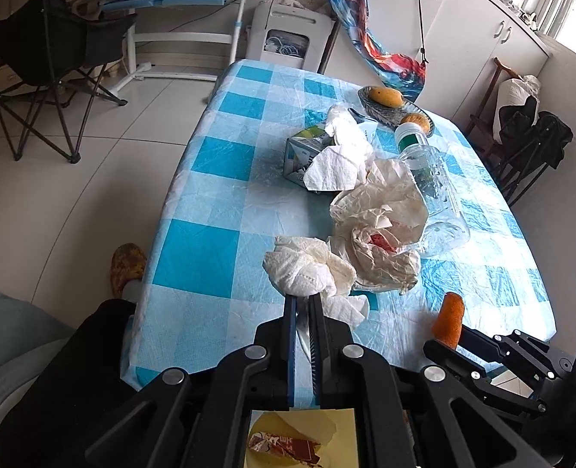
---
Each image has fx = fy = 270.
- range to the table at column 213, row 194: 220mm
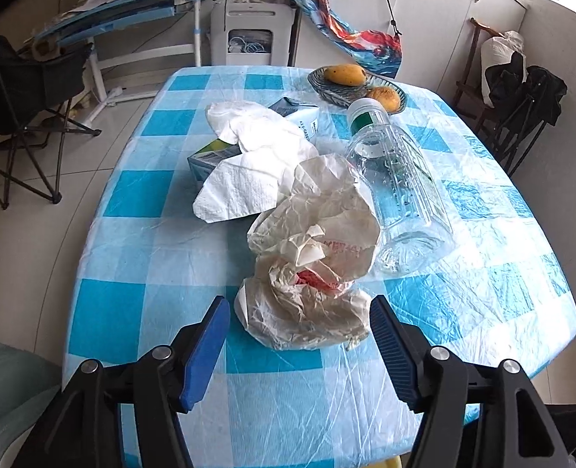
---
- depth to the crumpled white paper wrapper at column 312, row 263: 142mm
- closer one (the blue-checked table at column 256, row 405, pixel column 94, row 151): The blue-checked table at column 256, row 405
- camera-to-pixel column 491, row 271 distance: 189mm
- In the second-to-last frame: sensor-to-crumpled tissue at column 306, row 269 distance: 120mm
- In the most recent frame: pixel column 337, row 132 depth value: 284mm
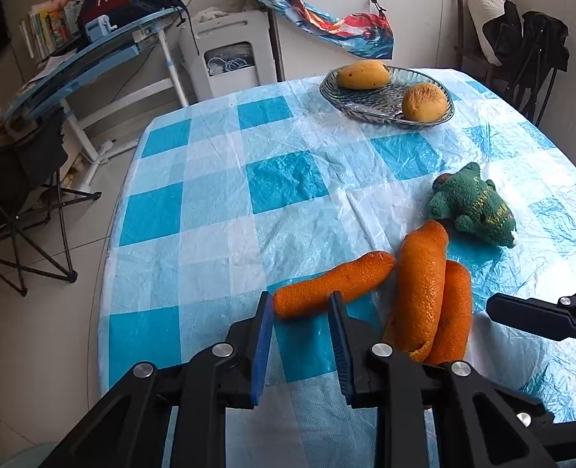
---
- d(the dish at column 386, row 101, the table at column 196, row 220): 231mm
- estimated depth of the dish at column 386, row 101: 253mm
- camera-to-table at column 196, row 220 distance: 184mm
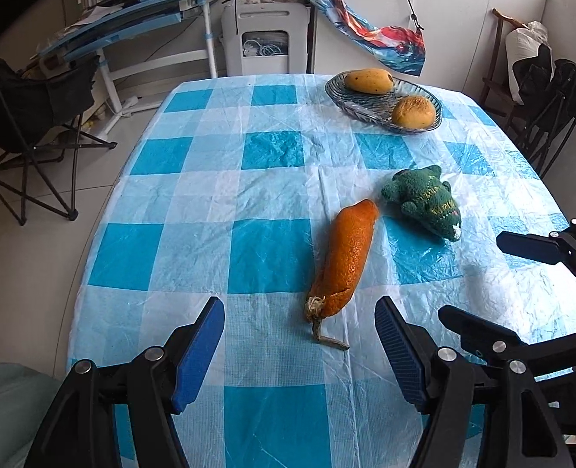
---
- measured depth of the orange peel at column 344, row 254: 149mm
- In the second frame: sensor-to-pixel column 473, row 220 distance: 224mm
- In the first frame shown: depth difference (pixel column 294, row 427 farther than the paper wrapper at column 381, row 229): 248mm
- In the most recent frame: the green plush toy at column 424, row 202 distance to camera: 173mm
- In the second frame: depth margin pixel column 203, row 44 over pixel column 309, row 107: 754mm
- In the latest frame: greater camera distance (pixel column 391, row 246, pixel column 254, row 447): Pixel column 391, row 246
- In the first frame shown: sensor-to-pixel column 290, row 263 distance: 126mm
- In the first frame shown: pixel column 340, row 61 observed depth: 1057mm
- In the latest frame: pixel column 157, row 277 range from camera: 161mm
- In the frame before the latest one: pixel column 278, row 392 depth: 113mm
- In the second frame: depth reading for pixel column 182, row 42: 1009mm
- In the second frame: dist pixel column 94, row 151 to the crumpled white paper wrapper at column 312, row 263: 1171mm
